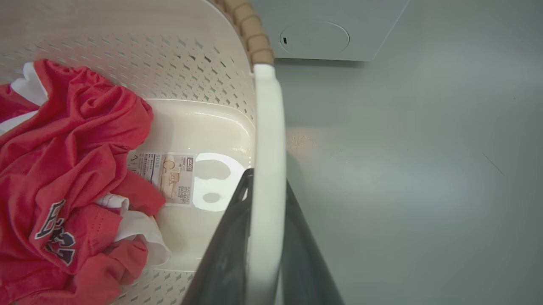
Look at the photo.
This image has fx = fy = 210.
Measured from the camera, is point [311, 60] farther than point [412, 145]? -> yes
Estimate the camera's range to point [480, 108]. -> ~36.0 cm
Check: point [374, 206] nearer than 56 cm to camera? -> yes
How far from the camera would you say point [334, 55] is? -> ~35.9 cm
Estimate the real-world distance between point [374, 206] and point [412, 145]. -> ~11.7 cm
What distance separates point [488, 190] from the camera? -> ~35.0 cm
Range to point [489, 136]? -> ~35.5 cm
